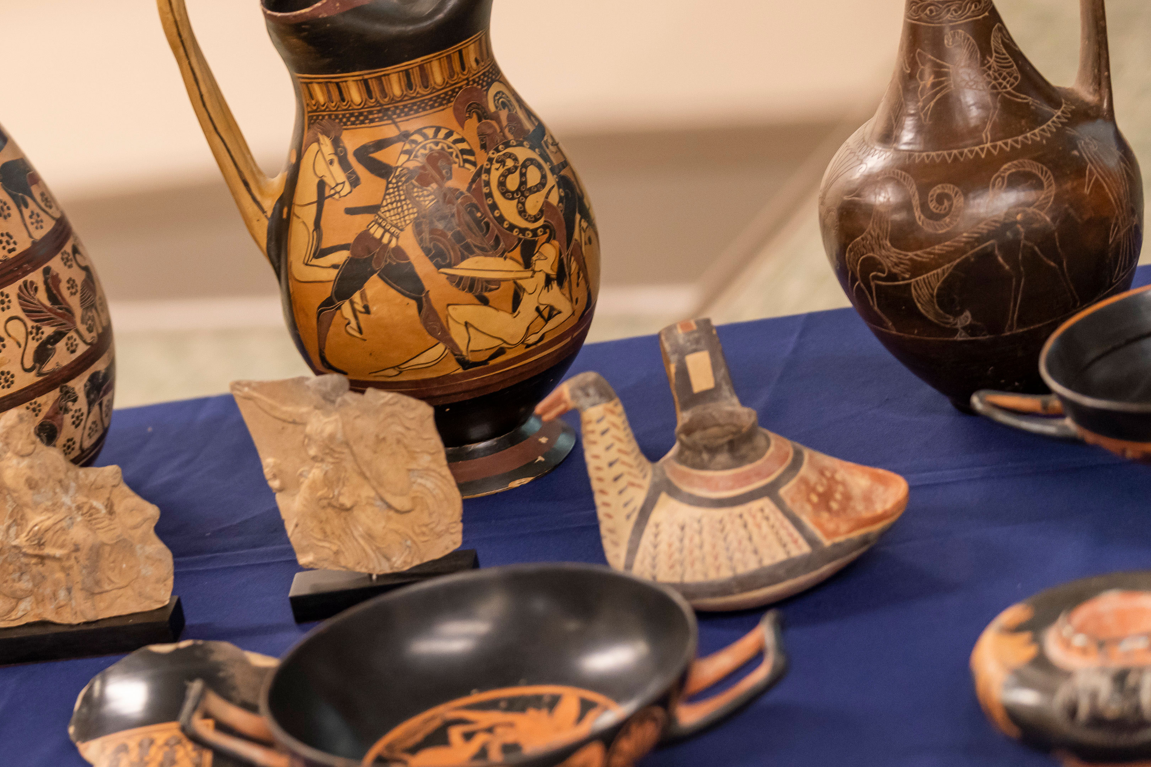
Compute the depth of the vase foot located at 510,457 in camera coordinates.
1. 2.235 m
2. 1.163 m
2
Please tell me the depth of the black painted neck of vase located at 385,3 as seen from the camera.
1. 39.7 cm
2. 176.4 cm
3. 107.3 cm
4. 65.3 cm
3
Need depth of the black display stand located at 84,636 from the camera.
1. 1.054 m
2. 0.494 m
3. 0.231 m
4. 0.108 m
1
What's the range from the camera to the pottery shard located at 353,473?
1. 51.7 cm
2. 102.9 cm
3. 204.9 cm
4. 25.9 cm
2
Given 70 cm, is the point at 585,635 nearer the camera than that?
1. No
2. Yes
1
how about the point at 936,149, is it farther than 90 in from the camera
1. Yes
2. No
2
